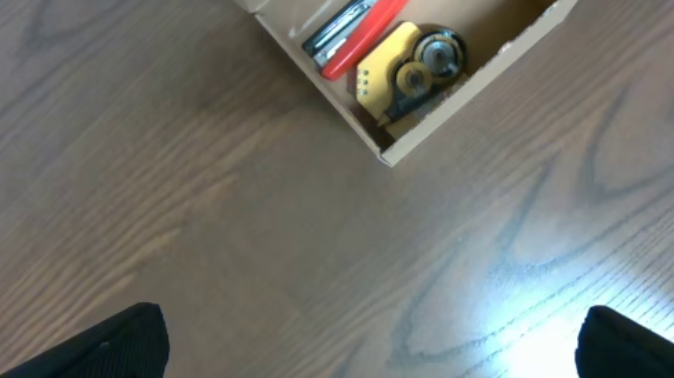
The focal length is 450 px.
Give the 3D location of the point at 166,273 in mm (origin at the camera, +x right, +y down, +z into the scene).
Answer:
(-156, 78, 428)

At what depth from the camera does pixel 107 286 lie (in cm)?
44.0

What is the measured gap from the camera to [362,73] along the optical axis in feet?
1.24

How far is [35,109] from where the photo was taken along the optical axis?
0.46 m

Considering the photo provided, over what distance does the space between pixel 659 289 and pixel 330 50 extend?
1.080ft

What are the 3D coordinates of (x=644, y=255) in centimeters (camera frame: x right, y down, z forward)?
(24.5, 5.4, 34.1)

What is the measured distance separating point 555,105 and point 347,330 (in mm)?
259

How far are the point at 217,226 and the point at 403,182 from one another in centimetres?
17.4

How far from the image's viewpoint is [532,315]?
359 millimetres

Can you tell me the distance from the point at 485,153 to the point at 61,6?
441 millimetres

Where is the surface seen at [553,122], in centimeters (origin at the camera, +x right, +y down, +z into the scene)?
(18.0, -5.6, 35.9)

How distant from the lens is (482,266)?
36.8cm

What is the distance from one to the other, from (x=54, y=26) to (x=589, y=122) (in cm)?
51.5

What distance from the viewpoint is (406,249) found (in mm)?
382

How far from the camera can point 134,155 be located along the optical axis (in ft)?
1.44

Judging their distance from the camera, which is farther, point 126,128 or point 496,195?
point 126,128

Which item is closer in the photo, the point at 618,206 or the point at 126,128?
the point at 618,206

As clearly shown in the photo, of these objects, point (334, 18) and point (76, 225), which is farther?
point (76, 225)

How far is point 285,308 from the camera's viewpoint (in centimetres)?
40.3

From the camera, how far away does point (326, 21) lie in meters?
0.38

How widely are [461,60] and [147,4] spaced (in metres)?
0.31
